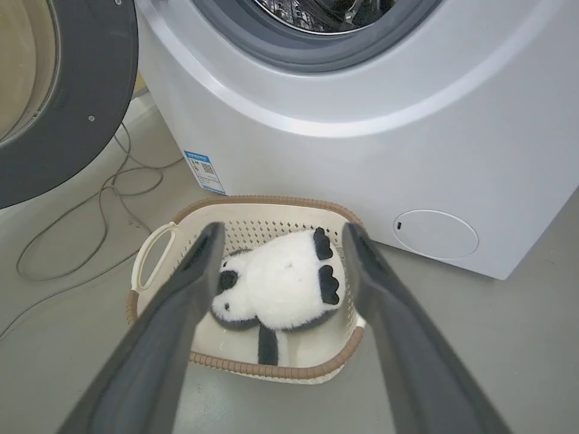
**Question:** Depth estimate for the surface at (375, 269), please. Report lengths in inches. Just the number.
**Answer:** 3.5

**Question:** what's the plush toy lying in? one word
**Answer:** basket

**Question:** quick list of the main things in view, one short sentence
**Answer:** A white washing machine with its door open, a basket with a black and white plush toy, a cable on the floor and two gripper fingers.

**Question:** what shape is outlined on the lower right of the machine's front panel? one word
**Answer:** oval

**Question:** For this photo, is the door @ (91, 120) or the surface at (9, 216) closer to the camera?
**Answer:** door @ (91, 120)

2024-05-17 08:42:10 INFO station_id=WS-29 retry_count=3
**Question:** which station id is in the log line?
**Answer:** WS-29

